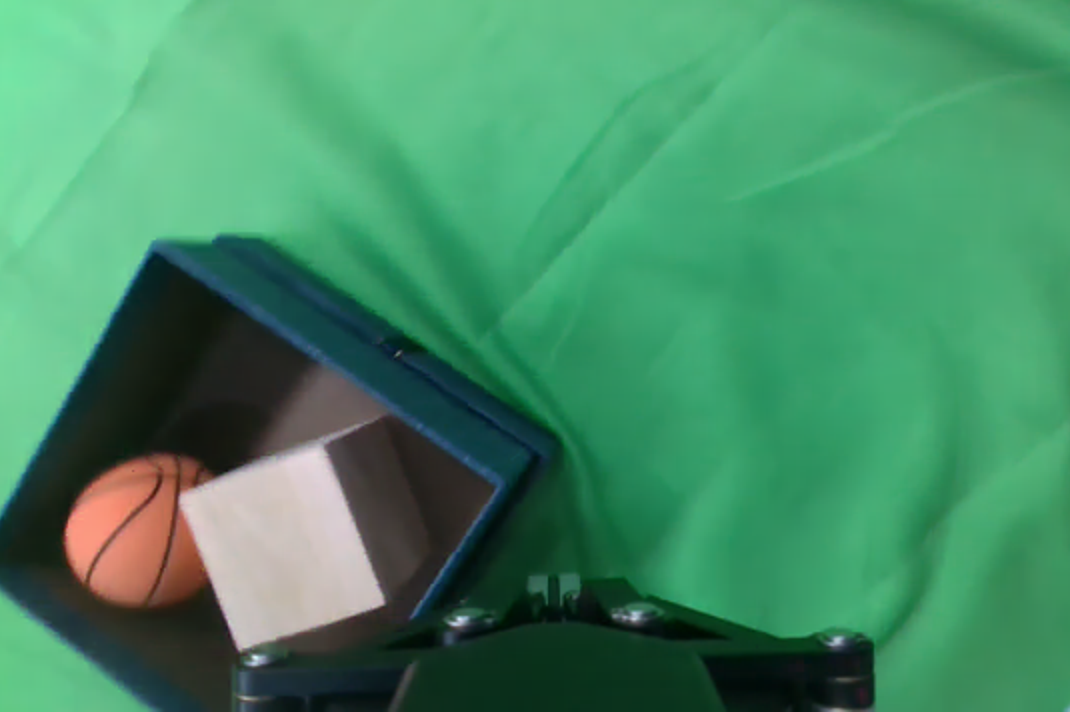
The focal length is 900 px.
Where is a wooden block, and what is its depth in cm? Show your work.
Location: (309, 529)
Edge pixels: (208, 575), (413, 499)
Size in pixels = √((413 - 208)² + (575 - 499)²) = 219 px
Real size ≈ 7.9 cm
Depth = focal length · real size / size in pixels = 900 · 7.9 / 219 = 32.5 cm
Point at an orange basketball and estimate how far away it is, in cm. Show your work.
Location: (131, 545)
Edge pixels: (134, 607), (139, 459)
Size in pixels = √((139 - 134)² + (607 - 459)²) = 148 px
Real size ≈ 5.4 cm
Depth = focal length · real size / size in pixels = 900 · 5.4 / 148 = 32.8 cm
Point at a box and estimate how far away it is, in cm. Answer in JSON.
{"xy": [247, 363], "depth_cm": 37.8}
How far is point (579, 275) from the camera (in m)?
0.360
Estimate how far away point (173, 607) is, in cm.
37.0
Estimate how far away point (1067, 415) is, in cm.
33.8
